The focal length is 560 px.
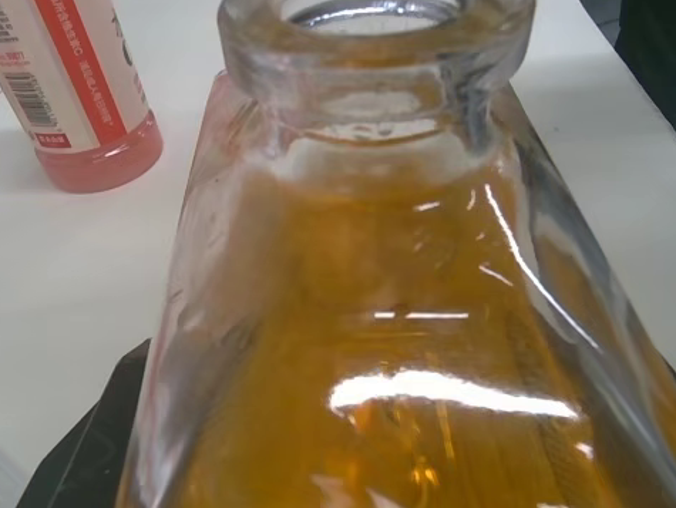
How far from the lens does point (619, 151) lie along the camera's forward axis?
25.1cm

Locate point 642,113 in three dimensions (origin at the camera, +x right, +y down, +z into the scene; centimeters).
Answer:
(14.3, -6.6, 27.0)

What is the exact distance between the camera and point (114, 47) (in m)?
0.25

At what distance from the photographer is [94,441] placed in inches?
2.40

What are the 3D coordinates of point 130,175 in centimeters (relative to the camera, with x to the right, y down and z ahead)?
(-10.3, -3.8, 27.6)

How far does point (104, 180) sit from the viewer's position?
0.885 ft

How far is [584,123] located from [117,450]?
0.27 meters

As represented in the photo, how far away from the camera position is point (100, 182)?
0.27 m

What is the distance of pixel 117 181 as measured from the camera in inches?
10.75

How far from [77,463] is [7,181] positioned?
0.921ft

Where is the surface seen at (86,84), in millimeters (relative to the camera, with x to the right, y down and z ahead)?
(-110, -74, 243)

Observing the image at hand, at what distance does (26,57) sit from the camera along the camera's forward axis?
23.1cm

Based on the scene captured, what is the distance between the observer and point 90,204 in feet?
0.88

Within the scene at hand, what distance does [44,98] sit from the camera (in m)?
0.24

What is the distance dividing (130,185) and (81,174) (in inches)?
0.89

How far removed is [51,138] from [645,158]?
264mm
